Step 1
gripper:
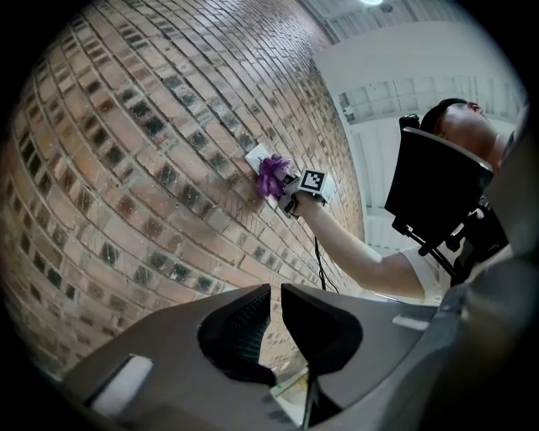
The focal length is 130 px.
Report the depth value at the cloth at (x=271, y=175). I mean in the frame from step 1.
around 42 centimetres
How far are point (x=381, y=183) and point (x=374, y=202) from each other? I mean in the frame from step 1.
around 41 centimetres
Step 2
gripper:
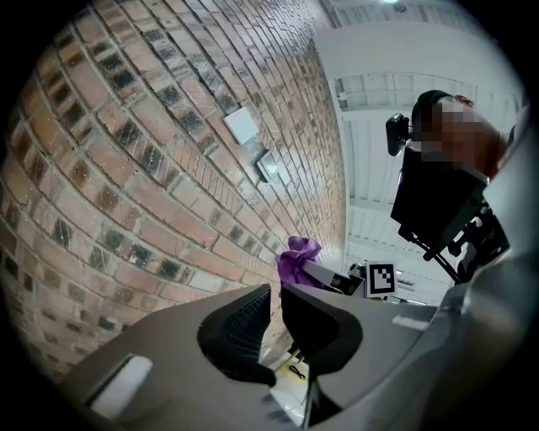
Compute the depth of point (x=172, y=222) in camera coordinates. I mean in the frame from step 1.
around 27 centimetres
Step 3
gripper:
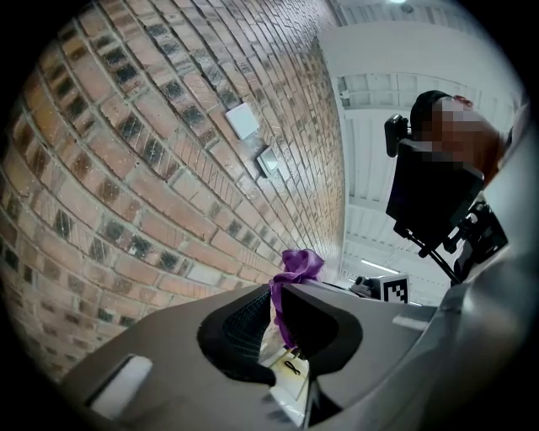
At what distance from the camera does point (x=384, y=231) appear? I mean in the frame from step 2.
around 217 centimetres
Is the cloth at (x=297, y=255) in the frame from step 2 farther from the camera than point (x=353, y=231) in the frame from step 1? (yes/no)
no
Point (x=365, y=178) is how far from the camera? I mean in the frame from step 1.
around 176 centimetres
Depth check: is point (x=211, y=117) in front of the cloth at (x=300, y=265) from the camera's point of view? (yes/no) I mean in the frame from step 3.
no
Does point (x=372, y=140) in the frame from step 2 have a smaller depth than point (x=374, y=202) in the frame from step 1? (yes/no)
yes
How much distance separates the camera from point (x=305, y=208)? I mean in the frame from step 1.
around 34 centimetres
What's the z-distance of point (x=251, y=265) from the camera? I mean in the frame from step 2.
around 47 centimetres
